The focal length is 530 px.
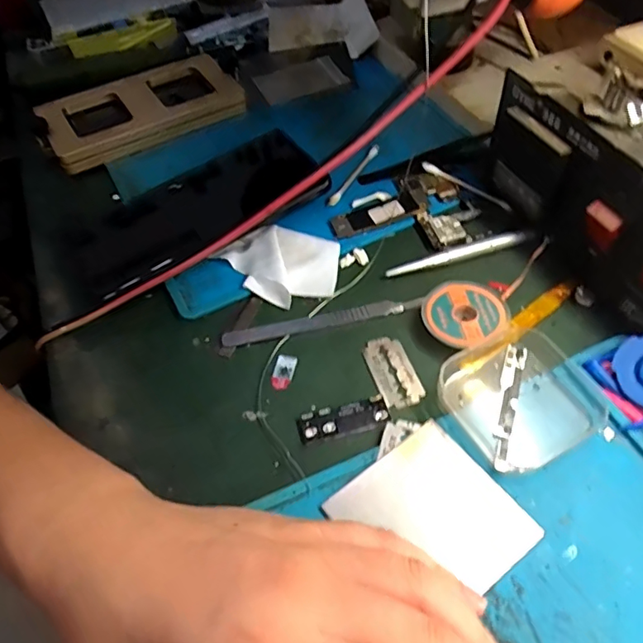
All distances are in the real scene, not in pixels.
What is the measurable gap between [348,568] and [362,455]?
6.9 cm

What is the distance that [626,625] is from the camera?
202 millimetres

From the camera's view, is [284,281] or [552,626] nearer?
[552,626]

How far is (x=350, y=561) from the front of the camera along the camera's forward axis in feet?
0.613

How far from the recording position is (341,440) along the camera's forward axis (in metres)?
0.256

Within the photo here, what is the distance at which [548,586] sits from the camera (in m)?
0.211

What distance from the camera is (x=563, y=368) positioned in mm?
270

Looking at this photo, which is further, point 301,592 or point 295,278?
point 295,278

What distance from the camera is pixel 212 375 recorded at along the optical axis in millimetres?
281

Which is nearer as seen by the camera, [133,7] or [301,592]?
[301,592]

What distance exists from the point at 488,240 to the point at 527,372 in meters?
0.093

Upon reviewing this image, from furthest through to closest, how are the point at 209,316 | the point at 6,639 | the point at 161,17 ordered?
1. the point at 6,639
2. the point at 161,17
3. the point at 209,316

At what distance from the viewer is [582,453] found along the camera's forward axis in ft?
0.795

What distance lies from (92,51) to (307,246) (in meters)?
0.316

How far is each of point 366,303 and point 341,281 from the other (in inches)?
0.85

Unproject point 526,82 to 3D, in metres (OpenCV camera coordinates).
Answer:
(0.108, -0.126, 0.280)

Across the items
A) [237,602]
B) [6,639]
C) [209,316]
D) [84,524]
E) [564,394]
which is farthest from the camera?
[6,639]

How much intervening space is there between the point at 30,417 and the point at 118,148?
0.757 feet

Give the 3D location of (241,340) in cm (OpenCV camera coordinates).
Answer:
(-4.4, 1.0, 29.5)

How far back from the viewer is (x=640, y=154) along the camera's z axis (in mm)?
242

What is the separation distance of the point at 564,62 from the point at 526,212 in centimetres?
8.2

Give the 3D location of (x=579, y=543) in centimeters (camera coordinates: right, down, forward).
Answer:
(10.7, 9.2, 22.0)

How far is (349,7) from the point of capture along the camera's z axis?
0.483m
